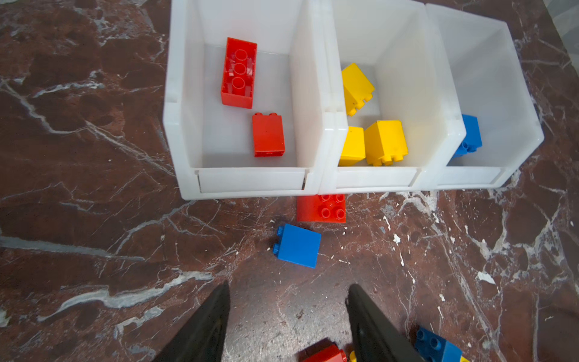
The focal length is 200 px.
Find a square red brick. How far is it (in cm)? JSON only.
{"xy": [326, 209], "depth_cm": 20.3}
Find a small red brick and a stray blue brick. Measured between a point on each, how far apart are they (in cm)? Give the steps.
Small red brick: at (268, 134), depth ~ 21.2 cm
Stray blue brick: at (297, 246), depth ~ 19.7 cm
Gap in the image plane ~ 10.8 cm
Depth gap = 21.2 - 19.7 = 1.5 cm
Straight-line distance = sqrt(gap in the image plane**2 + depth gap**2) = sqrt(10.8**2 + 1.5**2) = 10.9 cm
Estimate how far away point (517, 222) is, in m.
0.289
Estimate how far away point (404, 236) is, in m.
0.243
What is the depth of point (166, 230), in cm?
18.9
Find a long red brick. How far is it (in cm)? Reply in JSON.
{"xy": [238, 72], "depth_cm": 22.0}
